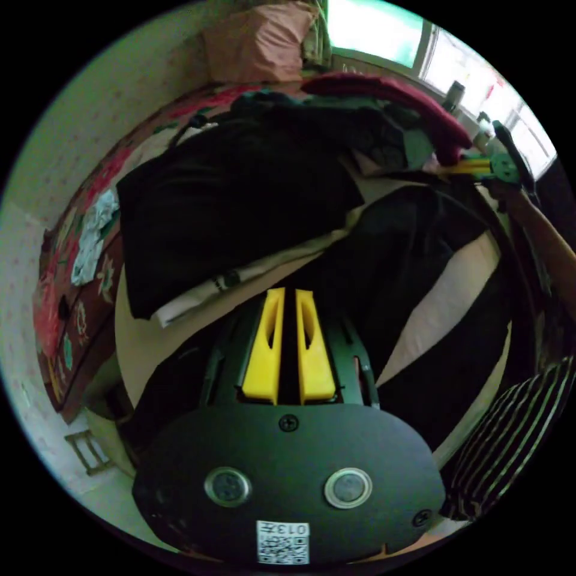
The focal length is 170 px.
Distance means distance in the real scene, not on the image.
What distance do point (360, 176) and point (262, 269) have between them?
362 millimetres

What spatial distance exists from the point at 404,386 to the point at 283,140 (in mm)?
495

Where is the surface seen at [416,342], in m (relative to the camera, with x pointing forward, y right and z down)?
(0.280, 0.252, 0.101)

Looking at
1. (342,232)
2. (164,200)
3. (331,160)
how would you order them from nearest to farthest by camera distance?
(164,200) < (331,160) < (342,232)

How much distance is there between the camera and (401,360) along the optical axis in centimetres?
27.5

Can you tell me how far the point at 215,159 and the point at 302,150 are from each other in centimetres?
13.4

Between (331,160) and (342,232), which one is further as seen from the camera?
(342,232)

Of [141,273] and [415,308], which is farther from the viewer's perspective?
[415,308]

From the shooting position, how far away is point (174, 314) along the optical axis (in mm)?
246

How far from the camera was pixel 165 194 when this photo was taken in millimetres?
171

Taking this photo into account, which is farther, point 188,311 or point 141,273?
point 188,311

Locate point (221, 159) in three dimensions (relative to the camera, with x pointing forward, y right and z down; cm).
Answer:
(18.2, -9.8, -18.7)

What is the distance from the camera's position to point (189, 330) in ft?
1.012

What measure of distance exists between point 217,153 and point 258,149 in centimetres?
6.0

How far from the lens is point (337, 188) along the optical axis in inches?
10.31

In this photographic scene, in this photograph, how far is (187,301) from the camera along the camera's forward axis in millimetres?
260

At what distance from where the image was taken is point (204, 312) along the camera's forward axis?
0.315 m

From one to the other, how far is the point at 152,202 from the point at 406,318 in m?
0.470

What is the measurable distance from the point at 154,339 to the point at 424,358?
0.587 m

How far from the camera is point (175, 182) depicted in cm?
17.2

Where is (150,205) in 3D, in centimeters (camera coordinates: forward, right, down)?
(16.7, -19.7, -12.1)

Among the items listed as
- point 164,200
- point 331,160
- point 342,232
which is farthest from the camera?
point 342,232

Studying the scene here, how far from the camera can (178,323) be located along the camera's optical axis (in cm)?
30.8
